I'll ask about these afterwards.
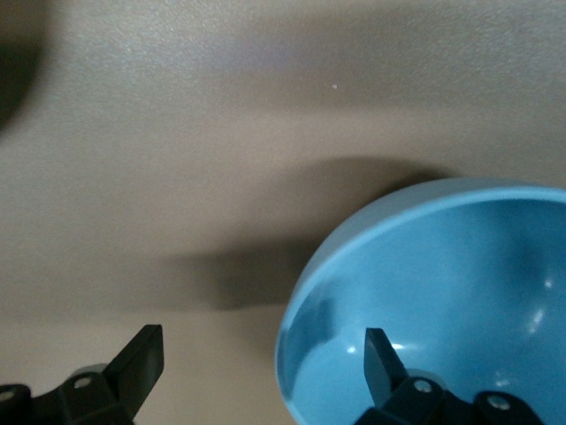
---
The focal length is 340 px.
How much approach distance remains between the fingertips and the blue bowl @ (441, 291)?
0.3 inches

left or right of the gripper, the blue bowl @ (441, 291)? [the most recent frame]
Right

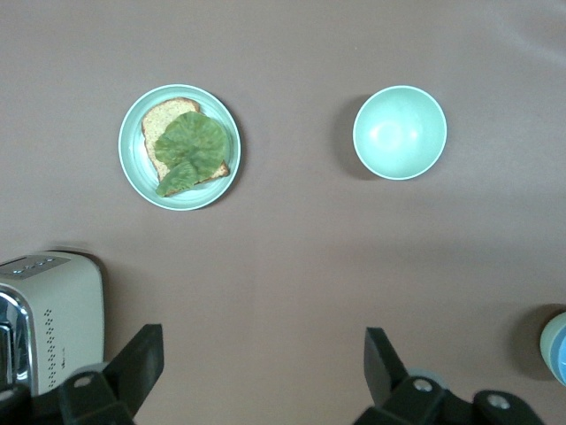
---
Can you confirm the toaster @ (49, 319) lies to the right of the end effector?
No

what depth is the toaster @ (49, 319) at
18.4 inches

